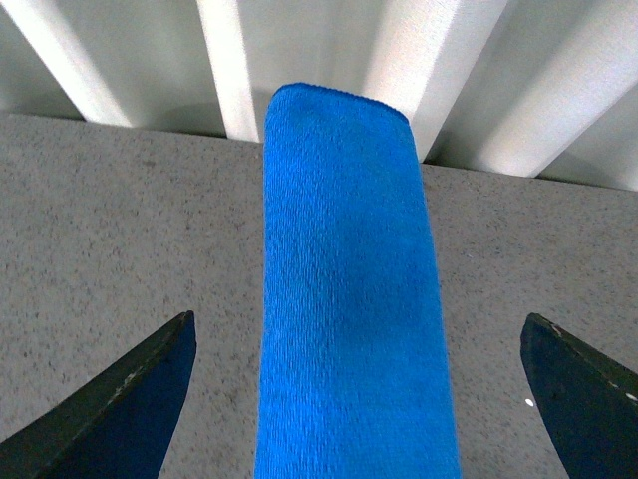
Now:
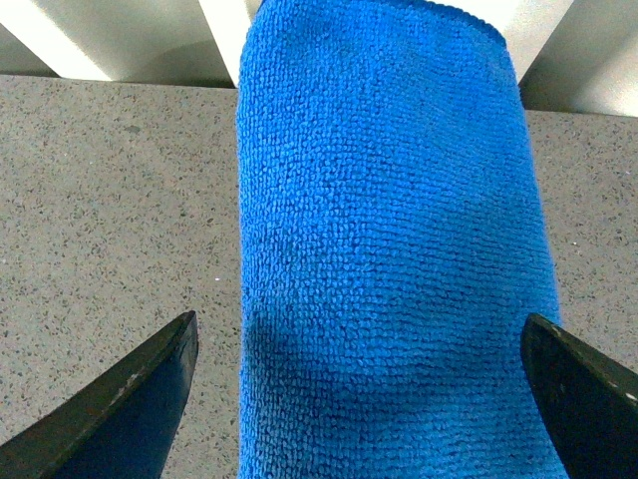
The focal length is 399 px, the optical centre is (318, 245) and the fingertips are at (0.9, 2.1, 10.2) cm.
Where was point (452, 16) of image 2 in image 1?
[377, 105]
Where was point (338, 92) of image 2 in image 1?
[319, 139]
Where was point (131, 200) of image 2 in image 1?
[146, 215]
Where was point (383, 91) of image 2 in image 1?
[342, 140]
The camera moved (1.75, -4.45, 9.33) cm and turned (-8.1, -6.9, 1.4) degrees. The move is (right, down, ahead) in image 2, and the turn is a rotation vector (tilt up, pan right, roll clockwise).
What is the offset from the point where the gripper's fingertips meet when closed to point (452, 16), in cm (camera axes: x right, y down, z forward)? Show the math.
Match in image 1: (377, 105)
Lens distortion: small
Without the rotation = (377, 105) rotated by (8.1, 6.9, -1.4) degrees = (428, 31)
Disparity in x = 428 - 452 = -24 px
Pixels from centre = 428 - 318 = 110 px
Depth = (focal length × move right - pixels from centre × move ahead) / disparity = (399 × 1.75 - 110 × 9.33) / (-24) = (698.25 - 1026.3) / (-24) = -328.05 / (-24) = 13.7 cm
Right of the camera = (x - centre x) × depth / focal length = (452 - 318) × 13.7 / 399 = 4.6 cm
Down from the camera = (y - centre y) × depth / focal length = (16 - 245) × 13.7 / 399 = -7.9 cm
Offset = (right, down, depth) - fingertips = (4.6, -7.9, 13.7) - (0.9, 2.1, 10.2) = (3.7, -10.0, 3.5) cm
Between the fingers? no
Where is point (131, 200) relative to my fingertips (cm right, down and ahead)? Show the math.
Match in image 1: (146, 215)
Lens distortion: small
Without the rotation = (146, 215) rotated by (8.1, 6.9, -1.4) degrees = (196, 163)
Disparity in x = 196 - 131 = 65 px
Pixels from centre = 196 - 318 = -122 px
Depth = (focal length × move right - pixels from centre × move ahead) / disparity = (399 × 1.75 - (-122) × 9.33) / 65 = (698.25 - (-1138.26)) / 65 = 1836.51 / 65 = 28.3 cm
Right of the camera = (x - centre x) × depth / focal length = (131 - 318) × 28.3 / 399 = -13.3 cm
Down from the camera = (y - centre y) × depth / focal length = (200 - 245) × 28.3 / 399 = -3.2 cm
Offset = (right, down, depth) - fingertips = (-13.3, -3.2, 28.3) - (0.9, 2.1, 10.2) = (-14.2, -5.3, 18.1) cm
Between the fingers? no
